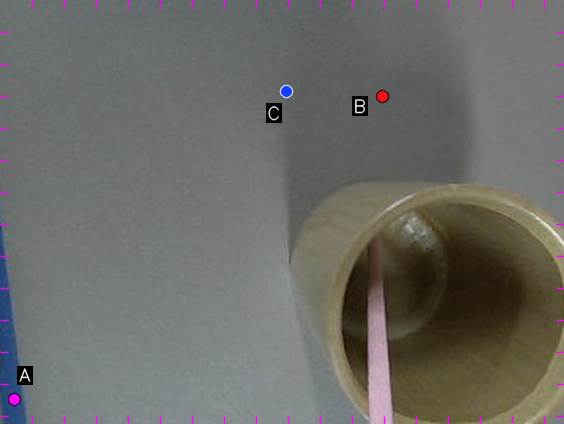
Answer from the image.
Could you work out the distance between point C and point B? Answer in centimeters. 4.4
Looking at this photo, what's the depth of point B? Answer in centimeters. 33.2
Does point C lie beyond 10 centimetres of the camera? yes
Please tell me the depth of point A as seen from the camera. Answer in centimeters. 32.4
